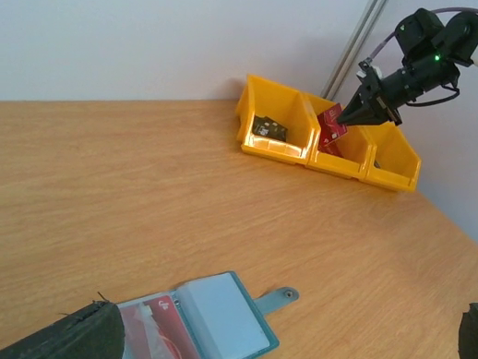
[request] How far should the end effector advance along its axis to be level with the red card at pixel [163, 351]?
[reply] Approximately 155 mm.
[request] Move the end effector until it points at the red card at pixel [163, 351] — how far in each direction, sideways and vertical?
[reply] 115 mm left and 193 mm down.
